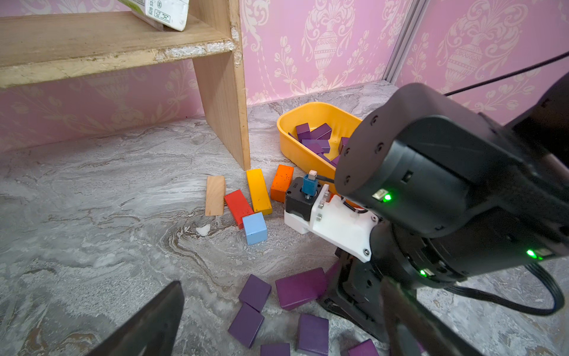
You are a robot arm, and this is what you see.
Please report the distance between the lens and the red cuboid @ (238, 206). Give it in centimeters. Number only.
32.5

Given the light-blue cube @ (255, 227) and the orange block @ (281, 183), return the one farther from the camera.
orange block

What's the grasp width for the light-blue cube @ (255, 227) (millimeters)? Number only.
31

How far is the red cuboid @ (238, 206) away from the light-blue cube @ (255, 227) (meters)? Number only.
0.057

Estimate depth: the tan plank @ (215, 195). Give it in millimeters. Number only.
337

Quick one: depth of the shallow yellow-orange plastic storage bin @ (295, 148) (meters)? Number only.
0.373

